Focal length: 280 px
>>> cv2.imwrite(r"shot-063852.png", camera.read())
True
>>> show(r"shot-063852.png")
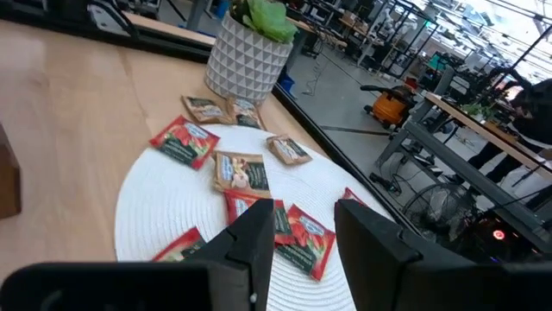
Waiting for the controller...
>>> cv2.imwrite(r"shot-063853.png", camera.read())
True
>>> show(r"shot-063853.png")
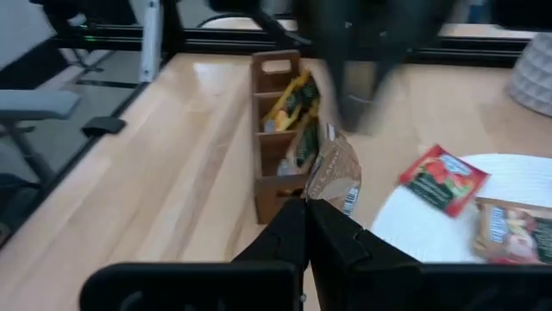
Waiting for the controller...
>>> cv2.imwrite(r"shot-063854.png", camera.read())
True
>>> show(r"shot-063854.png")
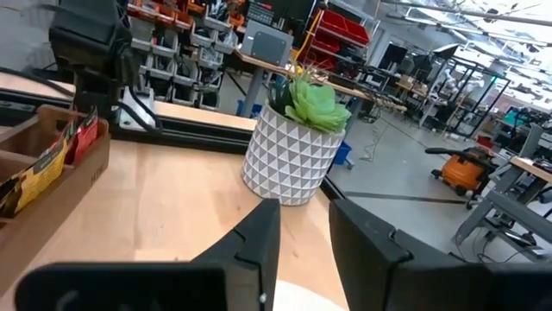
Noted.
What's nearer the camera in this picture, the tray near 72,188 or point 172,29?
The tray near 72,188

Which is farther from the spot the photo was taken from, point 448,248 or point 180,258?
Point 448,248

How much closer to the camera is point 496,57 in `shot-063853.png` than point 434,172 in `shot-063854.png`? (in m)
3.088 m

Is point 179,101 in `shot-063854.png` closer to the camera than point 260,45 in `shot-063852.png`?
No

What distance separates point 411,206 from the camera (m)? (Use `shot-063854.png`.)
2.562 m

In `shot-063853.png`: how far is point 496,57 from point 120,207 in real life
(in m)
0.600 m

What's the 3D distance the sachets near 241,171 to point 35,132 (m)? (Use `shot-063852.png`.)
0.208 m

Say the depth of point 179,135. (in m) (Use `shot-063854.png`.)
0.446 m

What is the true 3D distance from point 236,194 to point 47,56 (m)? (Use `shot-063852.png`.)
0.315 m

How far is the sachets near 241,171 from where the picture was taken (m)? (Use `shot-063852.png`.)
0.339 m

